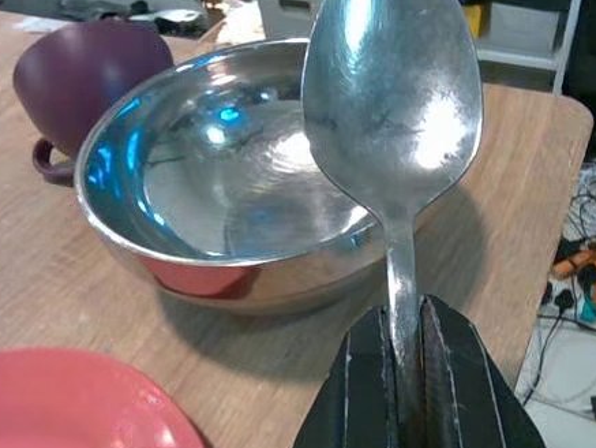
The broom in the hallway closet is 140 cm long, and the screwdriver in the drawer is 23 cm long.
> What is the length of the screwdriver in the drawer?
23 cm
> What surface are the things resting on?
A wooden table
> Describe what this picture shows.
A dark gripper holds a metal spoon upright in front of a shiny metal bowl, with a purple cup and part of a red plate nearby.
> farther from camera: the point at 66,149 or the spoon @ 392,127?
point at 66,149
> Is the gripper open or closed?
Closed, gripping a handle
